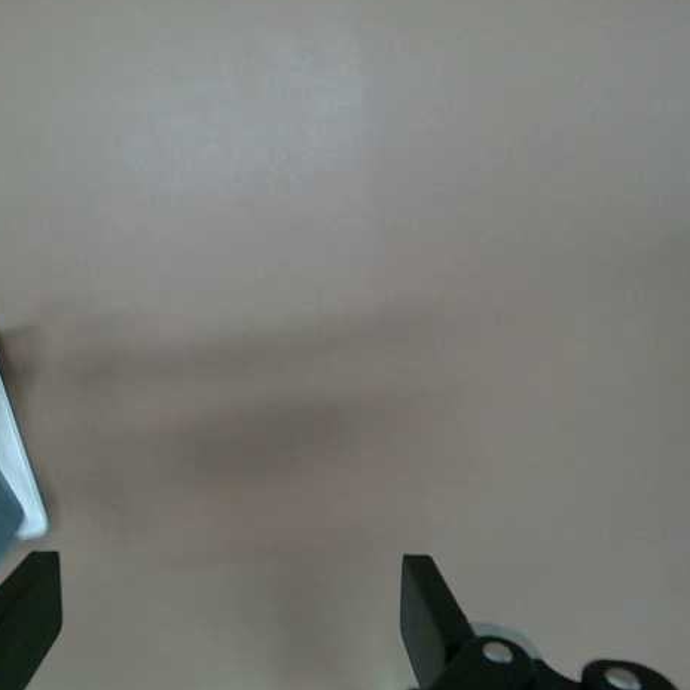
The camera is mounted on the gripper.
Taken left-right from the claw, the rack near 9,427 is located nine inches left.
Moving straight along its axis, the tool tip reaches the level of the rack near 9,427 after fourteen inches.
